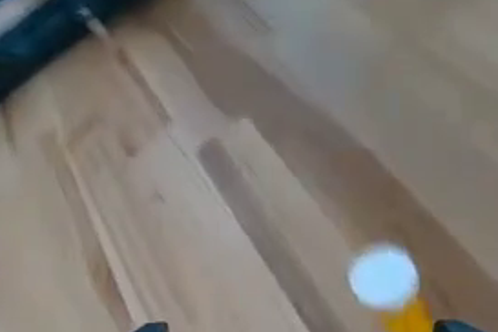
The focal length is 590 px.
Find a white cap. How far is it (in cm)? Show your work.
Position in the image: (382, 272)
Edges: (349, 277), (418, 277)
Size in pixels = 418 - 349 = 69 px
True size ~ 2.7 cm
Distance from the camera = focal length * true size / size in pixels = 590 * 2.7 / 69 = 23.1 cm
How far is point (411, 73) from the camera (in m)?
0.361
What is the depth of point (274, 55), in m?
0.422
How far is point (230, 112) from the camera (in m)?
0.413
